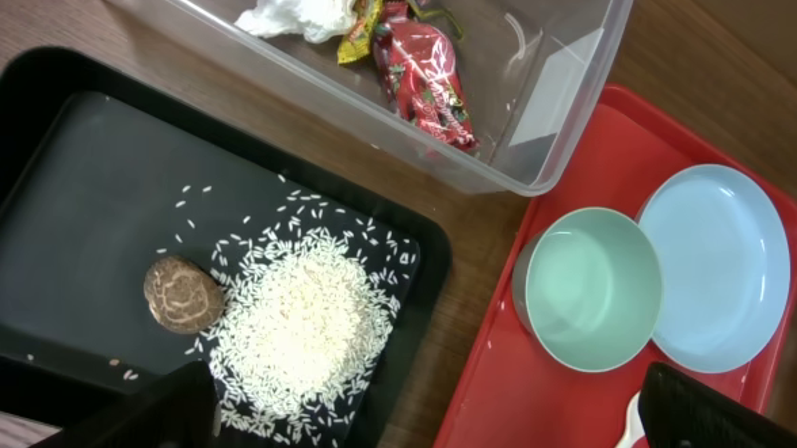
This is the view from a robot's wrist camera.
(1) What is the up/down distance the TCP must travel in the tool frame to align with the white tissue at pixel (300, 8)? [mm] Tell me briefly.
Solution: The white tissue at pixel (300, 8) is 76 millimetres up.
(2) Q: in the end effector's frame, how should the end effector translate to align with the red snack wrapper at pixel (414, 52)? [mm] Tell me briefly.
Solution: That's 12 millimetres to the left and 49 millimetres up.
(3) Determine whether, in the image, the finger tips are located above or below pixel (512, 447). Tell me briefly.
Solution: In the image, the finger tips are above pixel (512, 447).
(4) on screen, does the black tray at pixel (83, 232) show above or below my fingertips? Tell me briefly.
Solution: The black tray at pixel (83, 232) appears above the fingertips in the image.
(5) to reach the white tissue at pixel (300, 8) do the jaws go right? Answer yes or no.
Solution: No.
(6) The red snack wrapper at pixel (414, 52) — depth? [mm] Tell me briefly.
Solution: Approximately 299 millimetres.
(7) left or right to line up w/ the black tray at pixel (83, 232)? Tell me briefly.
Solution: It's left for the black tray at pixel (83, 232).
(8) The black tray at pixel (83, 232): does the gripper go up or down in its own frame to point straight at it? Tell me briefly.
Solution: Move the gripper down.
